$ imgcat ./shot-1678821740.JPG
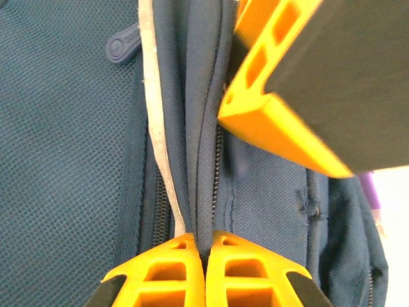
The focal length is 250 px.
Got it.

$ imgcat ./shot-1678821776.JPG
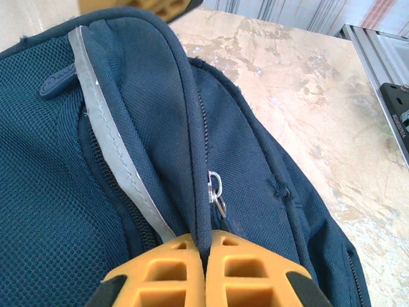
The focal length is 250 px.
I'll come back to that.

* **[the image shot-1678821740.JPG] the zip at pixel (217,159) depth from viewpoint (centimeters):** 8.3
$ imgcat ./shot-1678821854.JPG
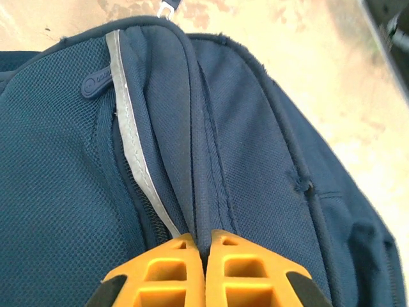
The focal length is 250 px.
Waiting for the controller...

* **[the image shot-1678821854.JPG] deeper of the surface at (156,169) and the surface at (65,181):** surface at (65,181)
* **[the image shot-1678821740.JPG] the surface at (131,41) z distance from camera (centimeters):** 11.2
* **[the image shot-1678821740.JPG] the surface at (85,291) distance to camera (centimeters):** 10.0
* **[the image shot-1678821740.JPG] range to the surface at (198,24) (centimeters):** 8.4
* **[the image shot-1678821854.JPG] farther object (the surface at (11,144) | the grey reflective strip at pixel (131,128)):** surface at (11,144)
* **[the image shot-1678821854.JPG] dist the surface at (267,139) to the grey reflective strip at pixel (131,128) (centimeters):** 7.3
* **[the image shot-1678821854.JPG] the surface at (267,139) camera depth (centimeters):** 13.8
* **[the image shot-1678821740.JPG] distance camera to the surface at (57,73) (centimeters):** 12.1
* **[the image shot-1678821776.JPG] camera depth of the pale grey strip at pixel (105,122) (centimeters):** 9.9
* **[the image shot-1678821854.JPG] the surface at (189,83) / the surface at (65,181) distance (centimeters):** 8.2
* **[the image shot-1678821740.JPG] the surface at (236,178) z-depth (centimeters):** 10.7
